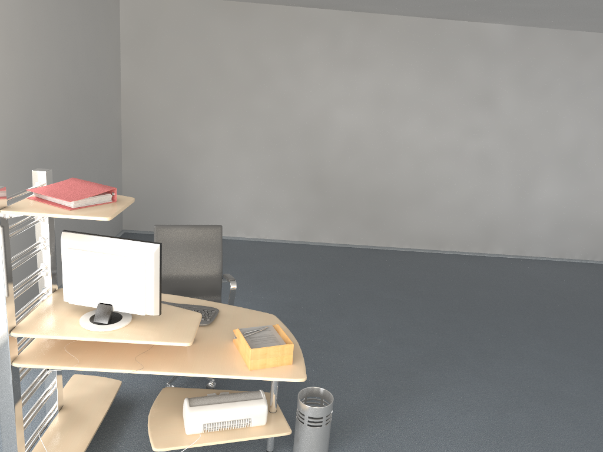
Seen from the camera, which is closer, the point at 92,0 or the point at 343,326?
the point at 343,326

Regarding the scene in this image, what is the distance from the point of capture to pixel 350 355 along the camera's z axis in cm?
426

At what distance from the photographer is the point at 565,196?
7.05 metres

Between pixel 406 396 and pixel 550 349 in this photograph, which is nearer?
pixel 406 396

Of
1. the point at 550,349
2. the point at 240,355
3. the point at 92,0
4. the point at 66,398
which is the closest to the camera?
the point at 240,355

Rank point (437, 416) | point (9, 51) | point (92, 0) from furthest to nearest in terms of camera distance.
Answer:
point (92, 0)
point (9, 51)
point (437, 416)

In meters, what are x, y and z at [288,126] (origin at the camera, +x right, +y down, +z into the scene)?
(-0.17, -1.27, 6.70)

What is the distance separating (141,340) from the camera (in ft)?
8.00

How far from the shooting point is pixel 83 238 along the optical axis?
2.55m

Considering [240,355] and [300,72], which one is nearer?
[240,355]

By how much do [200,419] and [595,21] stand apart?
5734 mm

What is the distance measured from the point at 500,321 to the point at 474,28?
362 centimetres

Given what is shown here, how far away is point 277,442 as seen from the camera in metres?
3.16

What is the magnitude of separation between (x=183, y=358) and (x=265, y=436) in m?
0.63

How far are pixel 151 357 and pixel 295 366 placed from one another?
0.72 metres

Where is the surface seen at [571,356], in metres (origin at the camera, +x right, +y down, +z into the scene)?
(2.34, 1.13, 4.52)

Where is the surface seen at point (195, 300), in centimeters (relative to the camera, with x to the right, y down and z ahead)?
(-67, 47, 330)

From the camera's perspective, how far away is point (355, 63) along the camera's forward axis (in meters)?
6.52

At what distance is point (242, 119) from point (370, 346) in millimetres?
3532

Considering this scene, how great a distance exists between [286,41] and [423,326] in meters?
3.80

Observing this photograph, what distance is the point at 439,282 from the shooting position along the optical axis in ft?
19.9

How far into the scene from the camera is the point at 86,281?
2.57 m

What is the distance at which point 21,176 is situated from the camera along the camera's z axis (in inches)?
164
